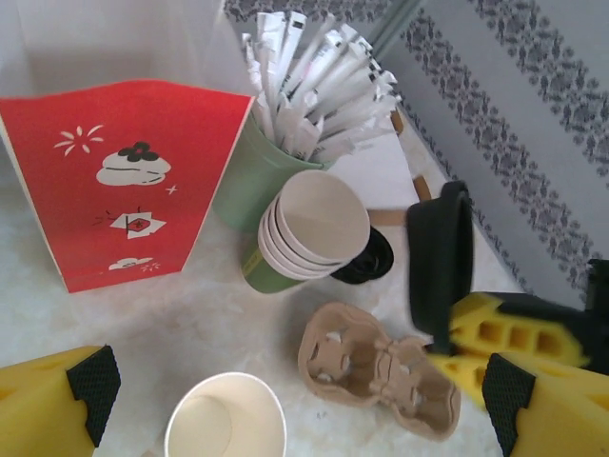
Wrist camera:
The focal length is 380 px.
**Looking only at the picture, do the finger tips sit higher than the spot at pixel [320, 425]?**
Yep.

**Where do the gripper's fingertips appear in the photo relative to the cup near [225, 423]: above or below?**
In the photo, the gripper's fingertips are above the cup near [225, 423].

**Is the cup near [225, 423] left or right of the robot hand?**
The answer is left.

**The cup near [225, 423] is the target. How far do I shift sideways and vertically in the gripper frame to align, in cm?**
You'd move 7.3cm left and 25.7cm down.

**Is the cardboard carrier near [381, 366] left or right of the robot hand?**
The answer is right.

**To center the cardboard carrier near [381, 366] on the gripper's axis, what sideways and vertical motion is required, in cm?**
Move 9.0cm right and 24.6cm down.

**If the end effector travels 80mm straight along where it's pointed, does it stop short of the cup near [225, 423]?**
Yep.

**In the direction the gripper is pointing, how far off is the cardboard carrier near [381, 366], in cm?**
That'd be 24.0cm.

